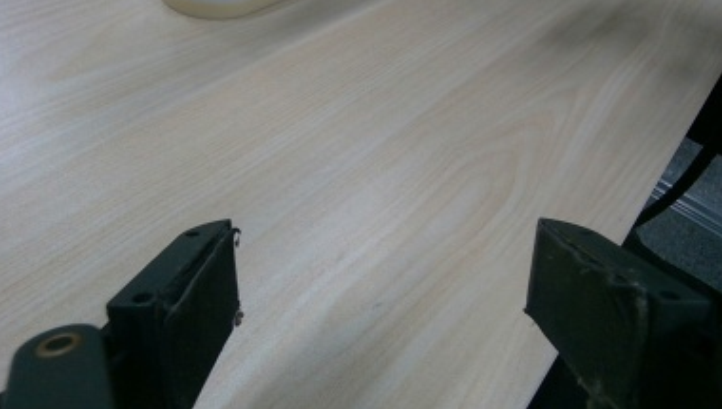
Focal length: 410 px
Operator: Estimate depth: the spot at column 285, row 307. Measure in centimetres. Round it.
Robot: 14
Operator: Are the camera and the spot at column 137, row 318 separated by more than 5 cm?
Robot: Yes.
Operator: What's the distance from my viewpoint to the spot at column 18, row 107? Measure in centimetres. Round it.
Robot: 18
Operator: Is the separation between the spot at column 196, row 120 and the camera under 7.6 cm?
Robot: No.
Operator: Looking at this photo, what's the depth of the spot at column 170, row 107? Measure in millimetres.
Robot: 190
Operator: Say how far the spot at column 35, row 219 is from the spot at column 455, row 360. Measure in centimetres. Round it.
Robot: 16
